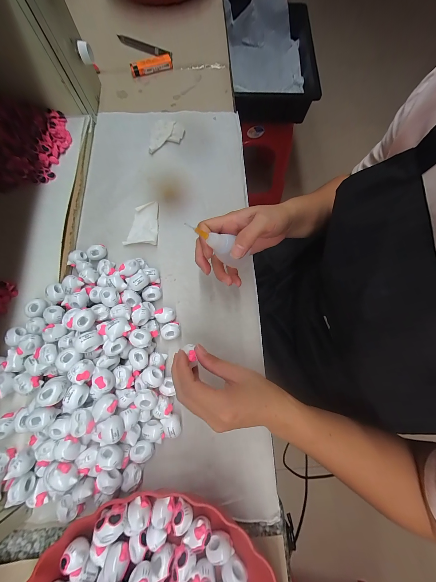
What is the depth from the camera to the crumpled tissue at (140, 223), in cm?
32.5
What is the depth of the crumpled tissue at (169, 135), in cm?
37.4
